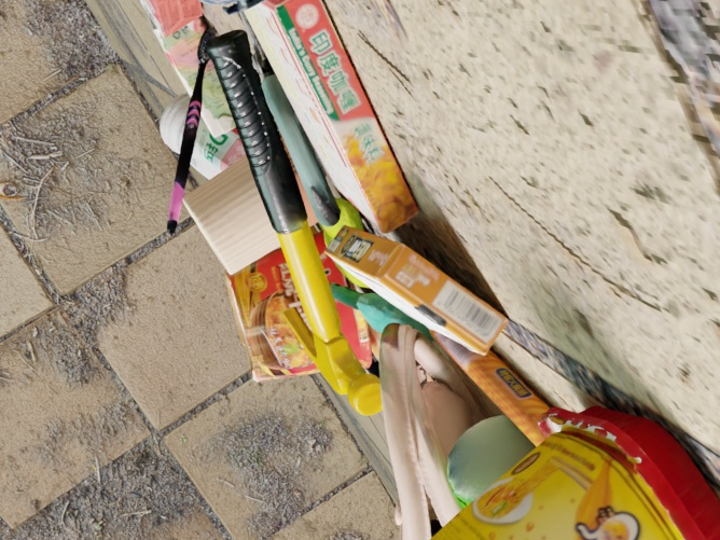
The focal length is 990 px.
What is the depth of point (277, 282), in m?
0.862
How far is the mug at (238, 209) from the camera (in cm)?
85.5
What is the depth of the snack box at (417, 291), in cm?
59.8
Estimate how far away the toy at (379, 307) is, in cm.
77.8
